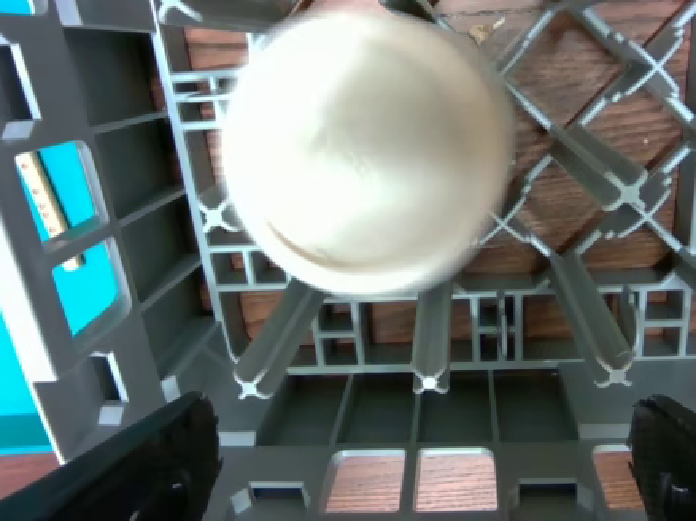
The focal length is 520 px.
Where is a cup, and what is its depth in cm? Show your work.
Pixel: (366, 150)
Endpoints: (226, 114), (504, 193)
Span in pixels = √((504 − 226)² + (193 − 114)²) = 289 px
Physical span ≈ 5.6 cm
Distance = focal length × physical span ÷ span in pixels = 520 × 5.6 ÷ 289 = 10.1 cm
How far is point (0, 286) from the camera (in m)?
0.134
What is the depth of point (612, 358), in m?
0.143
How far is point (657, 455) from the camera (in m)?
0.085
